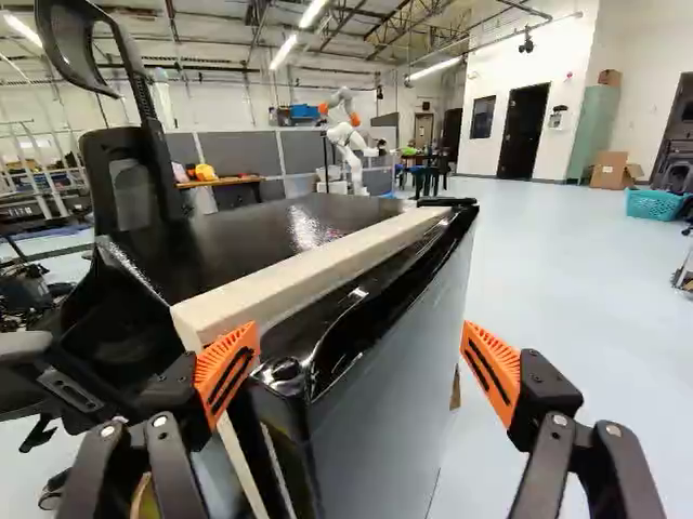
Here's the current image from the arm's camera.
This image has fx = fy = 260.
Question: Which is at a greater distance from the camera, pixel (408, 95) or the office chair seen at (125, 205)? Tell me briefly.
Answer: Pixel (408, 95) is more distant.

Question: Distance between pixel (408, 95) and pixel (475, 319) please
Give it in feet. Tell me briefly.
Answer: Somewhere around 24.7 ft.

Question: How far from the office chair seen at (125, 205) is the pale strip seen at (314, 265), in feet? Tell me briefly.
Answer: About 1.8 ft apart.

Question: Give me the range from the camera to the pale strip seen at (314, 265). Give it in feet. Tell me briefly.
Answer: About 0.8 ft from the camera.

Question: Of pixel (475, 319) and pixel (642, 209), which sits deeper in the scene? Tell me briefly.
Answer: Pixel (642, 209) is farther.

